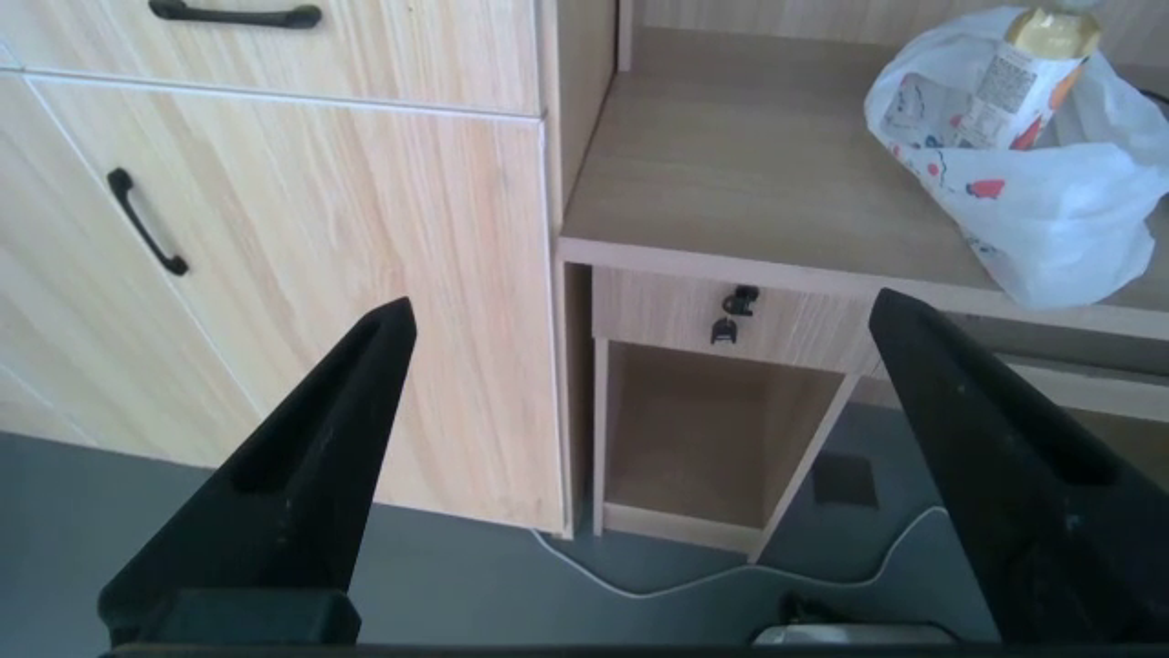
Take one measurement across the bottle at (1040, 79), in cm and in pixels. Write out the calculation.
Real size ≈ 7.1 cm
Opposite edges: (996, 54), (1066, 95)
Size in the image = √((1066 − 996)² + (95 − 54)²) = 81 px
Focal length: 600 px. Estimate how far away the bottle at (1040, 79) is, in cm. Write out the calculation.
Depth = focal length × real size ÷ size in the image = 600 × 7.1 ÷ 81 = 52.6 cm
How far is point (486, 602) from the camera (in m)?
0.966
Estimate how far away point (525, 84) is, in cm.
42.1
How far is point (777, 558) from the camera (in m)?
1.011
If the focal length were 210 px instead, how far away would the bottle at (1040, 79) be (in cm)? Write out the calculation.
Depth = focal length × real size ÷ size in the image = 210 × 7.1 ÷ 81 = 18.4 cm
